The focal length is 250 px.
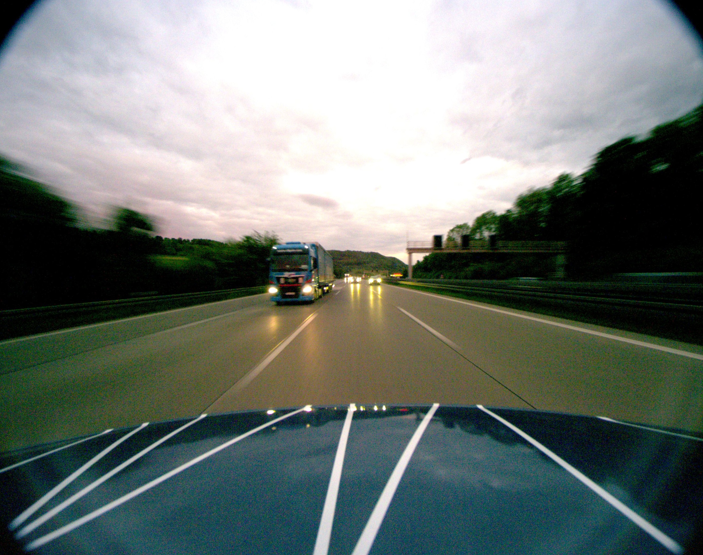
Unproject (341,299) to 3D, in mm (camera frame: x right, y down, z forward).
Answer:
(-776, 1616, 18116)

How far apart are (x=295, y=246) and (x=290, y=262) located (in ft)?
6.14

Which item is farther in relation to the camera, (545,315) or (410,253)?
(410,253)

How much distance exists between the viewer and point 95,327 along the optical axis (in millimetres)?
9285

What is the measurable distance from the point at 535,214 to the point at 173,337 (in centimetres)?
6827

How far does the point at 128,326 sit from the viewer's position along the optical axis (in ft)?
30.7

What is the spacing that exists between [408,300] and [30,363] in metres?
14.8

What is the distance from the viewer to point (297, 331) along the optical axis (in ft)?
25.3

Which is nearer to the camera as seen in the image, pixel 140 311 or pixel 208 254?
pixel 140 311

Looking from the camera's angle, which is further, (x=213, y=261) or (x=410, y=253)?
(x=410, y=253)

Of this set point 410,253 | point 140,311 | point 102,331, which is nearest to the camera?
point 102,331

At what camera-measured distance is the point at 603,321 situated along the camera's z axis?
24.3 ft

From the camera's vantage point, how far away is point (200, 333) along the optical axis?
307 inches

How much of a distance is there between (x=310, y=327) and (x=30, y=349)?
23.3ft

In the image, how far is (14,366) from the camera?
507cm

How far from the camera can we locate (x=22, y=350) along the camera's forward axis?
6.32 m

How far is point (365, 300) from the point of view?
16.7m

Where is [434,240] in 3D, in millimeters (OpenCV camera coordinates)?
(12476, -5642, 37505)

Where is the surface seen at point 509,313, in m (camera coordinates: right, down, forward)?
(6.38, 1.46, 9.93)

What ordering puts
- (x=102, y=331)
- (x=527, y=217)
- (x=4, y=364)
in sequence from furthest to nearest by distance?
(x=527, y=217) > (x=102, y=331) > (x=4, y=364)

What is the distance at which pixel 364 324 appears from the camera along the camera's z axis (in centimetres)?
856

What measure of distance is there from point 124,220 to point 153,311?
827 cm

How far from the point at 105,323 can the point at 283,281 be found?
742 centimetres
